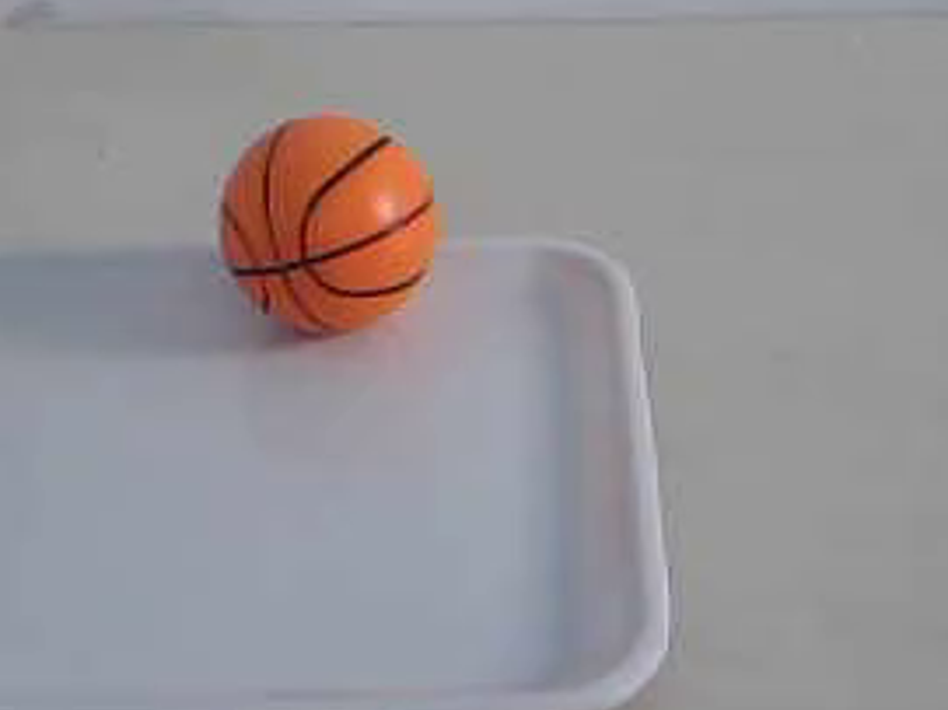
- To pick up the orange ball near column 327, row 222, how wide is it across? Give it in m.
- 0.058 m
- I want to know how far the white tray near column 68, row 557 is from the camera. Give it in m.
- 0.411 m
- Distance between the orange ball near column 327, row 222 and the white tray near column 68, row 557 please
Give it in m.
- 0.108 m
